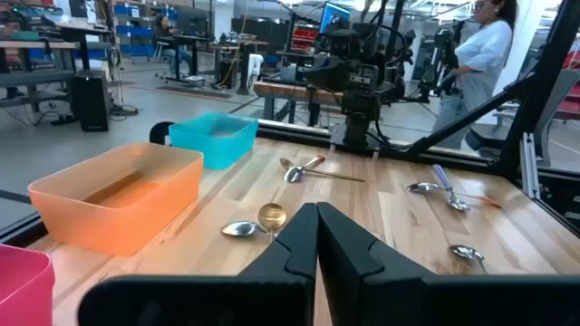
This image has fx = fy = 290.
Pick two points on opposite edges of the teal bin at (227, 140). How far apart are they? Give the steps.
Physical size ≈ 17.7 cm
Opposite edges: (169, 132), (252, 146)
Size in the image = √((252 - 169)² + (146 - 132)²) = 84 px
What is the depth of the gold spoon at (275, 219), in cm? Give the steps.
Physical size ≈ 3.7 cm
Opposite edges: (263, 226), (285, 214)
Size in the image = √((285 - 263)² + (226 - 214)²) = 25 px
Depth = focal length × physical size / size in the image = 290 × 3.7 / 25 = 42.9 cm
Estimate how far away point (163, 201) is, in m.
0.36
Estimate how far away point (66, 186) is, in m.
0.36
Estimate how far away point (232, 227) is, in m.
0.39
